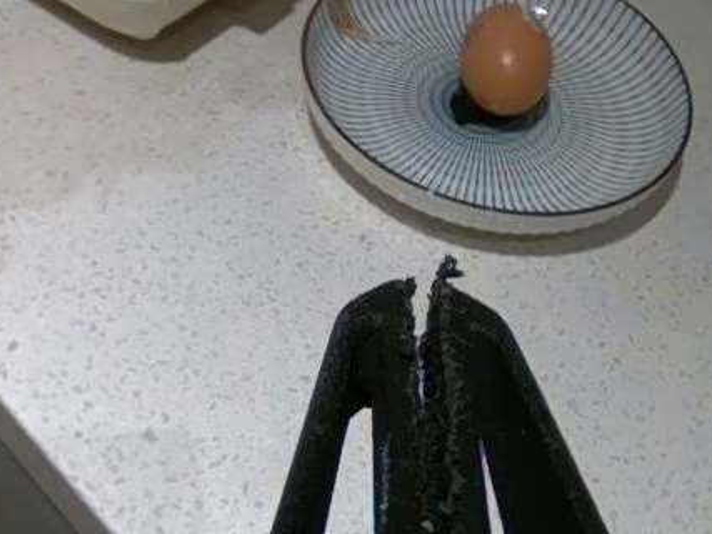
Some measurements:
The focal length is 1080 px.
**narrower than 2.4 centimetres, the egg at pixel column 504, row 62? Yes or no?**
no

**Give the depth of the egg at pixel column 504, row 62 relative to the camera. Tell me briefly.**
About 47.9 centimetres.

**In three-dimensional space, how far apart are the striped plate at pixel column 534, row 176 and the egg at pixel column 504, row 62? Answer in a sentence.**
My estimate is 5.2 centimetres.

